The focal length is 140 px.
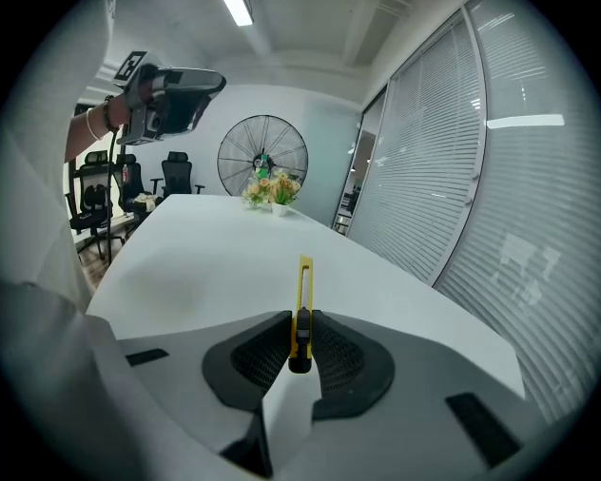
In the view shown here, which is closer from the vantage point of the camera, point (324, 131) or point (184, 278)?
point (184, 278)

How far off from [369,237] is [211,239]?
3.559 ft

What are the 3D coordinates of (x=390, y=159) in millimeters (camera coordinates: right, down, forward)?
(701, -638, 917)

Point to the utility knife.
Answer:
(304, 287)

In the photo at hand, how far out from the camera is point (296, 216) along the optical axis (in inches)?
25.31

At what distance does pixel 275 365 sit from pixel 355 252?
1.226 feet

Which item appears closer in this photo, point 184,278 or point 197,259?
point 184,278

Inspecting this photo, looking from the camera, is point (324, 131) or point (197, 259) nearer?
point (197, 259)

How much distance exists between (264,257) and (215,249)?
10.0cm

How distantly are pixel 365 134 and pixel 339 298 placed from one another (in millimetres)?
2602

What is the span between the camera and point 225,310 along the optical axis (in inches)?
5.87

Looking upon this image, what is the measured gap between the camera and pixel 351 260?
344 millimetres

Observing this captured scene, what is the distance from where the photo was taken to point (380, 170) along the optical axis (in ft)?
3.423

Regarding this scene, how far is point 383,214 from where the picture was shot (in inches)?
36.65

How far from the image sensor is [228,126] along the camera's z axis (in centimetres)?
190.6

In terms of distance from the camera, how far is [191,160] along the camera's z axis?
83.73 inches

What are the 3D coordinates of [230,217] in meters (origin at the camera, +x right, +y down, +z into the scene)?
(-0.234, -0.077, 0.449)

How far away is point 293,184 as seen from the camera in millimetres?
566
